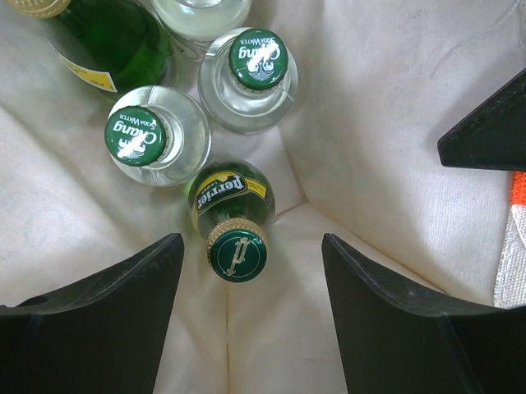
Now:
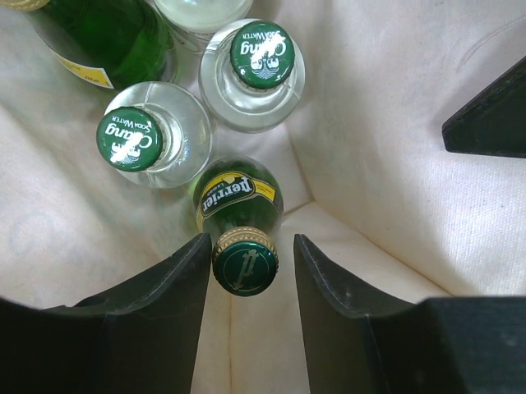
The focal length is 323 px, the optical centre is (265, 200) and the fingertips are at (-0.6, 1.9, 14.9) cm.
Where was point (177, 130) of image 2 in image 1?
[179, 129]
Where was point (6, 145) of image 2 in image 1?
[16, 148]
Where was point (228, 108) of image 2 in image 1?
[226, 110]
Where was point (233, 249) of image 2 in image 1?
[226, 237]
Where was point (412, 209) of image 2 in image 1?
[395, 204]
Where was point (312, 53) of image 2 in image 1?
[304, 61]
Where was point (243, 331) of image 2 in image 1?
[239, 323]
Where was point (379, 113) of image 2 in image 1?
[365, 116]
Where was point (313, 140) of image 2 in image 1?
[305, 143]
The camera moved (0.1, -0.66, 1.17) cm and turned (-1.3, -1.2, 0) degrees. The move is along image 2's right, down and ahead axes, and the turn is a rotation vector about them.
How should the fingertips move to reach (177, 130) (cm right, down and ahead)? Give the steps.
In image 1: (179, 129)
Lens distortion: small
With the camera's turn undone = (179, 129) rotated by (1.3, 1.2, 0) degrees = (186, 122)
Disparity in x = 186 - 177 = 9 px, too small to triangulate
Estimated depth: about 16.1 cm
Right of the camera = (x - centre x) * depth / focal length = (177 - 265) * 16.1 / 323 = -4.4 cm
Down from the camera = (y - centre y) * depth / focal length = (130 - 200) * 16.1 / 323 = -3.5 cm
Offset = (right, down, depth) - fingertips = (-4.4, -3.5, 16.1) - (-0.6, 1.9, 14.9) = (-3.8, -5.4, 1.2) cm
Would the fingertips close on that exact spot? no
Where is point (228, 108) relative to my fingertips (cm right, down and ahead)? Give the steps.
In image 1: (226, 110)
Lens distortion: small
With the camera's turn undone = (226, 110) rotated by (1.3, 1.2, 0) degrees = (233, 102)
Disparity in y = 102 - 108 = -6 px, too small to triangulate
Estimated depth: about 17.0 cm
Right of the camera = (x - centre x) * depth / focal length = (228 - 265) * 17.0 / 323 = -1.9 cm
Down from the camera = (y - centre y) * depth / focal length = (108 - 200) * 17.0 / 323 = -4.8 cm
Offset = (right, down, depth) - fingertips = (-1.9, -4.8, 17.0) - (-0.6, 1.9, 14.9) = (-1.3, -6.7, 2.1) cm
Would the fingertips close on that exact spot? no
